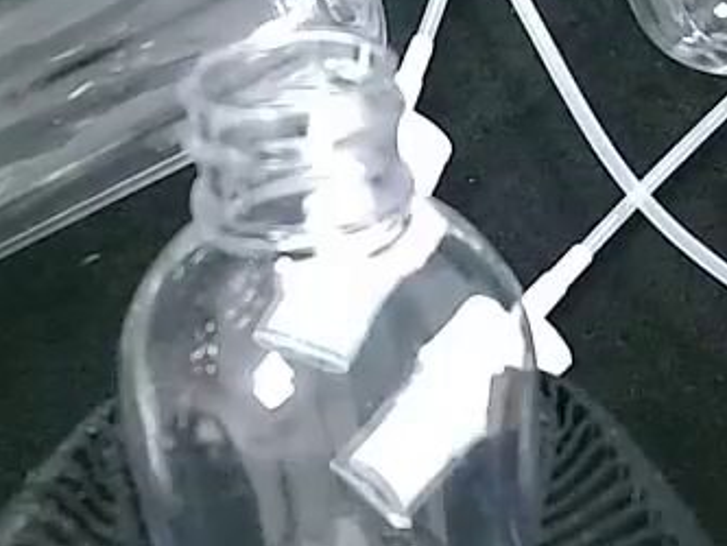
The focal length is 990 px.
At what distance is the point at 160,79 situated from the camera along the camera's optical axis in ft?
0.54

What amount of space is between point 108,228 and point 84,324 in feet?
0.06

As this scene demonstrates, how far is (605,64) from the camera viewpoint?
7.44 inches

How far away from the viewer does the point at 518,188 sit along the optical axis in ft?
0.61

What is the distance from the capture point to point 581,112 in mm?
186

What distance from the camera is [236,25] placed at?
163 millimetres

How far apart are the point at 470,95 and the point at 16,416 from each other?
3.95 inches

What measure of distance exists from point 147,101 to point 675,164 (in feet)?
0.33

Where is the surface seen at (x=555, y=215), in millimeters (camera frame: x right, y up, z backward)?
(36, 11, -186)

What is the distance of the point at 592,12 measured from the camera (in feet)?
0.62

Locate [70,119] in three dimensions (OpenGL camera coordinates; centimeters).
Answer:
(-4.7, 2.5, -16.1)

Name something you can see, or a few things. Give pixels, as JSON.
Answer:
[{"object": "clear held bottle", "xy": [319, 483]}]

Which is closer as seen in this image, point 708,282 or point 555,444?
point 555,444

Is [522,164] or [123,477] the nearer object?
[123,477]

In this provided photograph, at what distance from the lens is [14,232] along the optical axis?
16.7 centimetres

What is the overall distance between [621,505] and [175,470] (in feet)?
0.16

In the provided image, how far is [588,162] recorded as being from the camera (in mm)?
187
